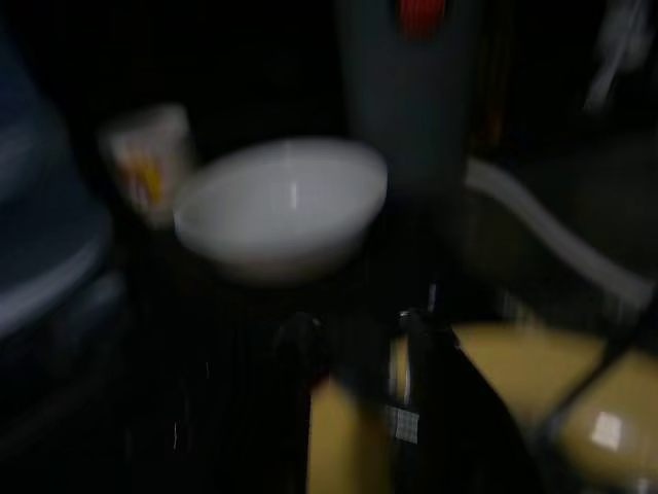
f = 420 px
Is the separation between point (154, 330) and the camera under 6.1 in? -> nope
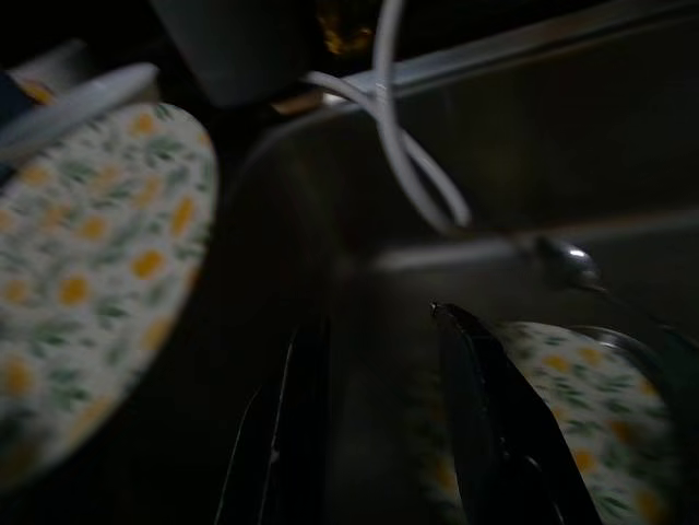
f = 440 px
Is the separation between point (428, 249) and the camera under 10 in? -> nope
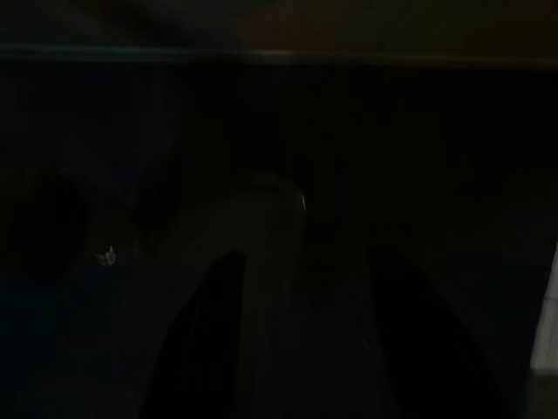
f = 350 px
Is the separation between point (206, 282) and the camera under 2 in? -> nope
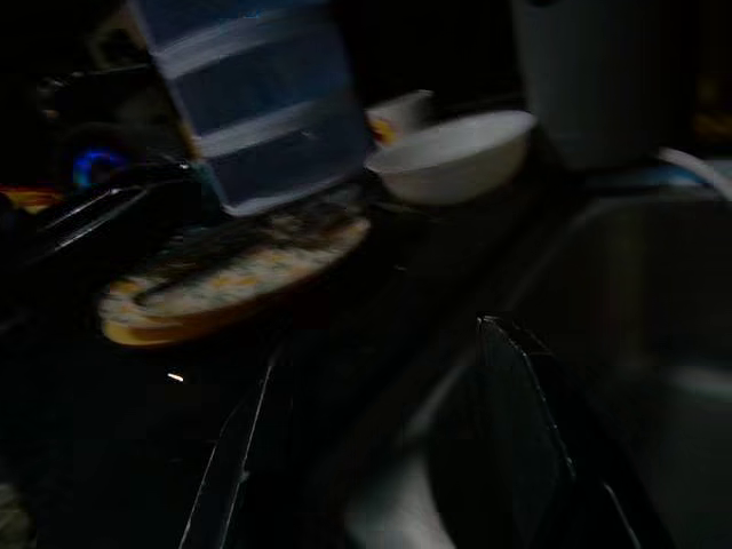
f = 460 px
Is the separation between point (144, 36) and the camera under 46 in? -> yep
